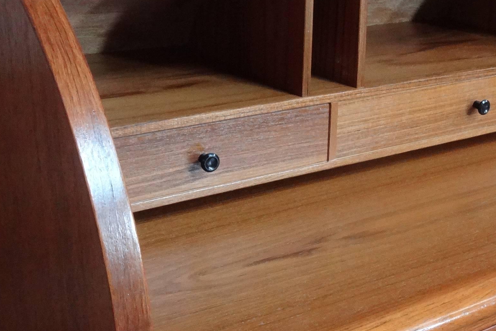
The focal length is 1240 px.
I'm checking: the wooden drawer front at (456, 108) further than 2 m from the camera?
no

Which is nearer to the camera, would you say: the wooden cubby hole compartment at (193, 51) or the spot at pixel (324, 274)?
spot at pixel (324, 274)

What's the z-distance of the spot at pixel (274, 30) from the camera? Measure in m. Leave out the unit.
1.17

